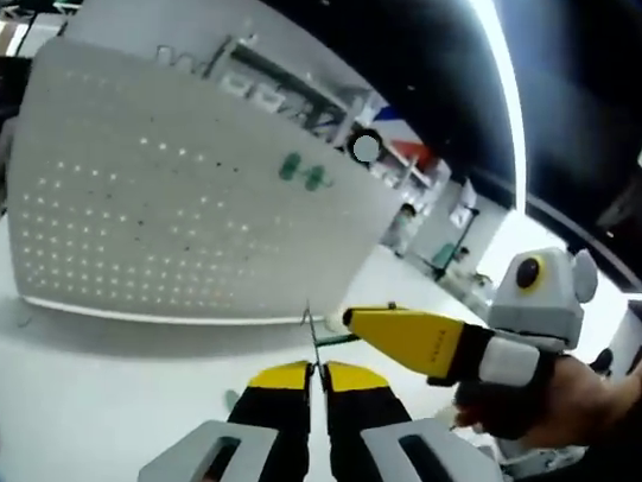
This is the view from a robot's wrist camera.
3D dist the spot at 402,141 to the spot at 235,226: 14.8 ft
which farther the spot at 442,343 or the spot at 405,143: The spot at 405,143
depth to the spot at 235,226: 1.2 ft
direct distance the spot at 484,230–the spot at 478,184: 3.4 ft
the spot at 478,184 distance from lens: 15.8 ft
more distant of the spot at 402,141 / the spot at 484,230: The spot at 484,230
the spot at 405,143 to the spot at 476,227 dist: 8.6 ft
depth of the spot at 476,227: 16.4 ft
